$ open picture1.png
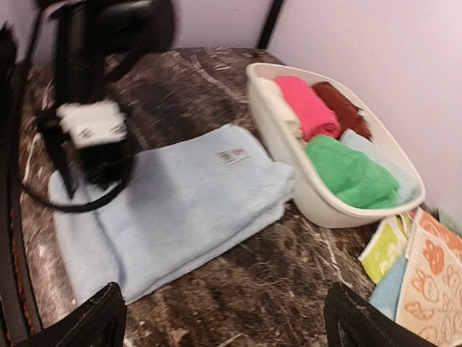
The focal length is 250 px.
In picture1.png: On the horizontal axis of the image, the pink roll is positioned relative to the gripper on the right.
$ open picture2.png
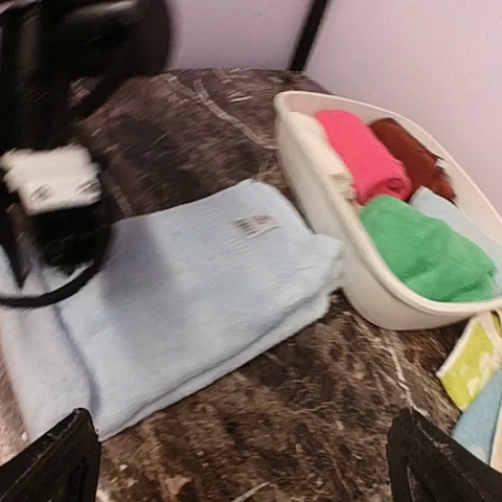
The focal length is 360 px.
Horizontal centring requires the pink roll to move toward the left.
